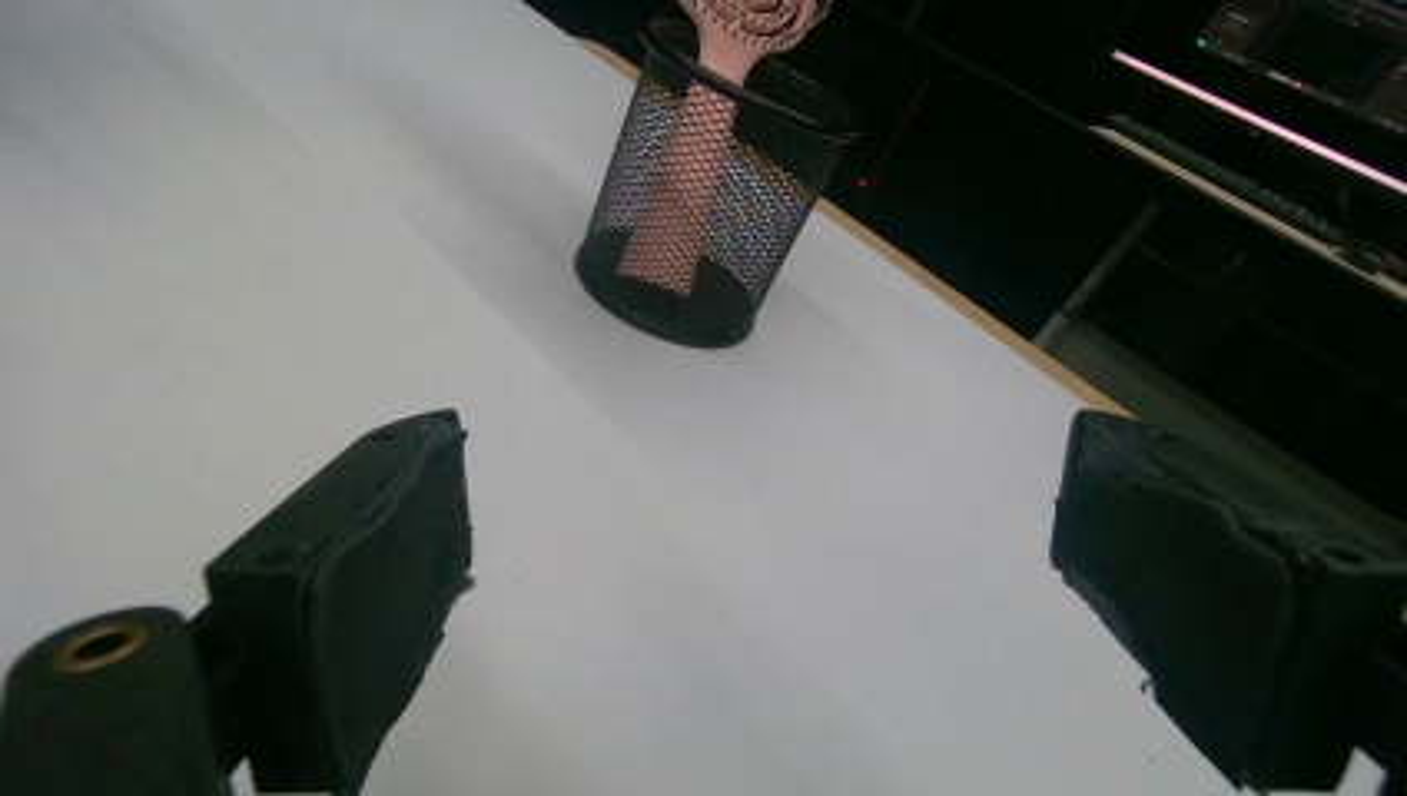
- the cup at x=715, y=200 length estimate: 119 millimeters
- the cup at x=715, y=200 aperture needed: 76 millimeters
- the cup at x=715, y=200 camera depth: 259 millimeters
